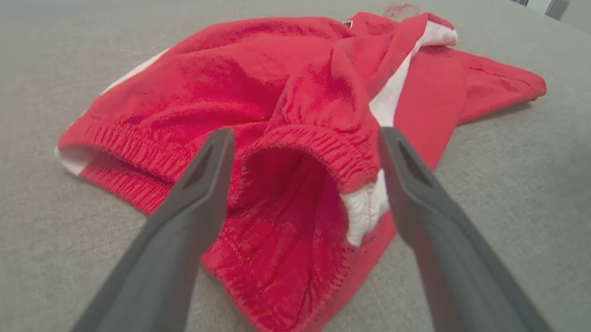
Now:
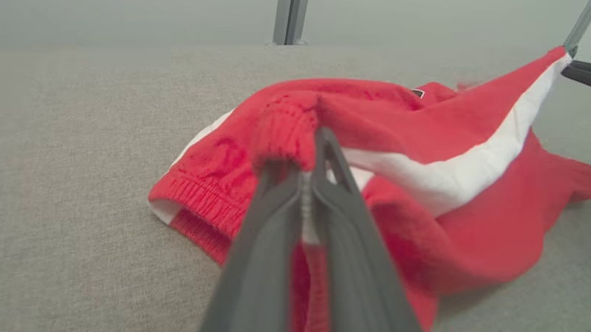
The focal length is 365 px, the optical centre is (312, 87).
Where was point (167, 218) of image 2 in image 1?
[77, 168]
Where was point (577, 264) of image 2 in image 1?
[507, 174]
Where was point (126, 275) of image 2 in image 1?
[29, 230]
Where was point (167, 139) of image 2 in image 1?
[82, 97]
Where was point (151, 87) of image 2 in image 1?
[69, 49]
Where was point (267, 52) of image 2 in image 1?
[202, 6]
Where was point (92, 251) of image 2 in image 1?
out of view
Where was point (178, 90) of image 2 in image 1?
[99, 49]
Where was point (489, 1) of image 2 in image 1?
out of view
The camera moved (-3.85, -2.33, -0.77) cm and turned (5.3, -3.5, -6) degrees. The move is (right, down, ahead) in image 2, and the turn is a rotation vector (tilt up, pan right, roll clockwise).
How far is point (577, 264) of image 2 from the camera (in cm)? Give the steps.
In image 1: (507, 174)
Lens distortion: too large to triangulate
Depth by eye ≈ 23.3 cm
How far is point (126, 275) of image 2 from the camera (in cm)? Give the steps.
In image 1: (29, 230)
Lens distortion: too large to triangulate
Depth by eye ≈ 17.4 cm
